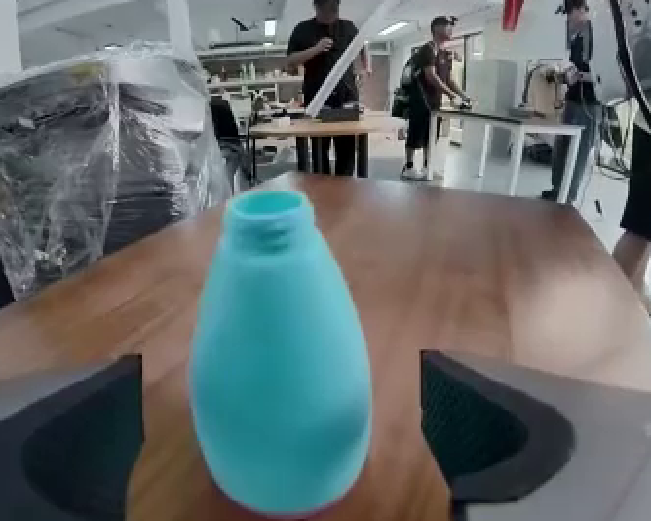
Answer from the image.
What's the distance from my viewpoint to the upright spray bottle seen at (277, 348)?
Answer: about 0.078 metres
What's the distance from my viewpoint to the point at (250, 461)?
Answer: about 0.088 metres
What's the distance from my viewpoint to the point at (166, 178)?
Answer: about 0.499 metres
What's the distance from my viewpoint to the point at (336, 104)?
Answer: about 2.011 metres
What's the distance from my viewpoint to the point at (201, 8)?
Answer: about 2.749 metres
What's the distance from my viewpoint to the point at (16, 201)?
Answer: about 0.355 metres
